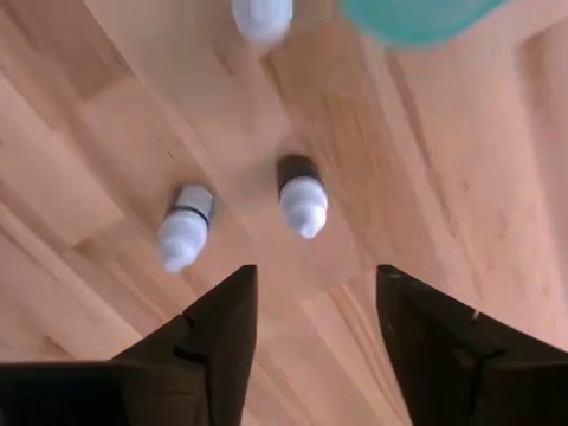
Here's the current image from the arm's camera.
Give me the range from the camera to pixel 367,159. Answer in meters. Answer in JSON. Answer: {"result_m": 0.18}
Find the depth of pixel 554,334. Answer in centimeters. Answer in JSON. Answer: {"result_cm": 25}
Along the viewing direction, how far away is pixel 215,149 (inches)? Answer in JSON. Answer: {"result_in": 7}
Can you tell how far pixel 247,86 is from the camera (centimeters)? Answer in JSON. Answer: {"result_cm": 16}
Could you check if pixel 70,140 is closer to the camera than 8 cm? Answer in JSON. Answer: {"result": false}
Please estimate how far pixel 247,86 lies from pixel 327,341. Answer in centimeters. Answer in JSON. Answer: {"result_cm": 16}
